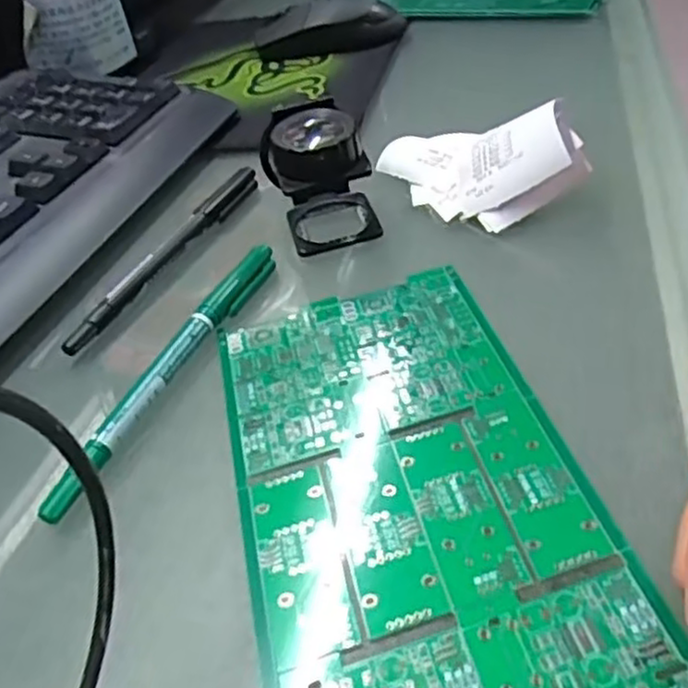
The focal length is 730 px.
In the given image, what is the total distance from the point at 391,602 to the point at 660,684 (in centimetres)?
6.7

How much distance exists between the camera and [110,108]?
1.383 ft

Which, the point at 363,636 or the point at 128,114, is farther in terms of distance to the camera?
the point at 128,114

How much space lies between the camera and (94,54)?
51.4cm

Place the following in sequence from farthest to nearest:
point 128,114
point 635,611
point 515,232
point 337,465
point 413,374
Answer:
1. point 128,114
2. point 515,232
3. point 413,374
4. point 337,465
5. point 635,611

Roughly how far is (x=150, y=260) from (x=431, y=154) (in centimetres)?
14.7

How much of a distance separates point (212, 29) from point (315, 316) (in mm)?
425

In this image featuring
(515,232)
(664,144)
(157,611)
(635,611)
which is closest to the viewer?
(635,611)

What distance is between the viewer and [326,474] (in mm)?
237

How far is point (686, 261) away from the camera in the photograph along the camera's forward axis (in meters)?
0.293

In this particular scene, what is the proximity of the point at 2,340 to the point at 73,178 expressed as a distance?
0.331 feet

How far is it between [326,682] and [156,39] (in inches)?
21.28

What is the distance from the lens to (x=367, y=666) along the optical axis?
0.627 feet

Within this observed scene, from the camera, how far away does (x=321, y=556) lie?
0.216m

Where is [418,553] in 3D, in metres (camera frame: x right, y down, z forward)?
(0.021, 0.057, 0.211)

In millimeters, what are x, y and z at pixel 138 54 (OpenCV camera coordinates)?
(-159, -225, 550)

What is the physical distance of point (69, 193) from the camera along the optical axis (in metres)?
0.371

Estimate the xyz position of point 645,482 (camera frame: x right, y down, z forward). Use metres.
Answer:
(0.089, 0.040, 0.217)

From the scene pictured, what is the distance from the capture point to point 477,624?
19.3 cm

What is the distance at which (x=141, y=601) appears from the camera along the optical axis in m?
0.217

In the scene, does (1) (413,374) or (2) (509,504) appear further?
(1) (413,374)

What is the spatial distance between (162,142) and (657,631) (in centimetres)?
34.3

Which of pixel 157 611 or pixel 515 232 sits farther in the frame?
pixel 515 232
